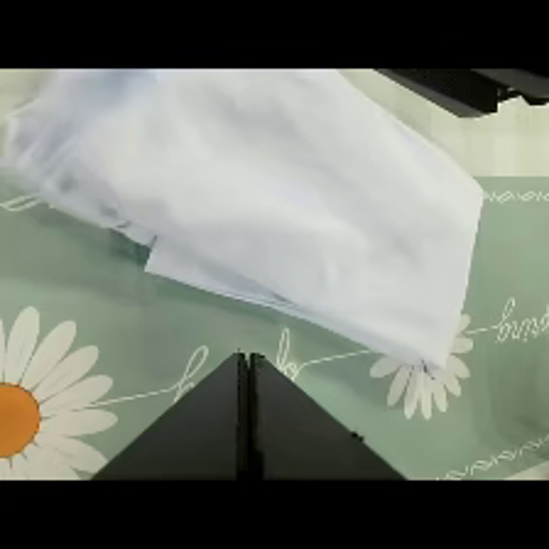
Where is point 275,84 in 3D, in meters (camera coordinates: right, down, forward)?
(0.014, -0.141, 0.415)

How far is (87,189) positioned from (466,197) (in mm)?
331

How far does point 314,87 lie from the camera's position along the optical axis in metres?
0.433

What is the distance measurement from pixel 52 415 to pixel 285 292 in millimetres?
171

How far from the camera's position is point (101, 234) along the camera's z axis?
0.343 m

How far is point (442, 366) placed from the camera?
19.05 inches

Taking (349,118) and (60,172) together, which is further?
(349,118)

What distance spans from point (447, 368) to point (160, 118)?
304 millimetres

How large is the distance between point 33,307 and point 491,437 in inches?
15.65

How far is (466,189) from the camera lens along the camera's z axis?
514 millimetres

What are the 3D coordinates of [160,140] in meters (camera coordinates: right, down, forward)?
(-0.059, -0.089, 0.367)

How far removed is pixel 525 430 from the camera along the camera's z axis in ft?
1.768

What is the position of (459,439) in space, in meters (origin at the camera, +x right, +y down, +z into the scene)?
(0.170, 0.130, 0.491)

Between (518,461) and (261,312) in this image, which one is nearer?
(261,312)

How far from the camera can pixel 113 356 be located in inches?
13.42

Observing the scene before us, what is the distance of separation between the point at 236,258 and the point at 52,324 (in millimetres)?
125

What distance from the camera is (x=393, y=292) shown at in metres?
0.461

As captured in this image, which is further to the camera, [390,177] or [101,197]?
[390,177]

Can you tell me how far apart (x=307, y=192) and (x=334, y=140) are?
4.9 centimetres

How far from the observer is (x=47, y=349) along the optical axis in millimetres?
322

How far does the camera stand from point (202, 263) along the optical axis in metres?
0.376
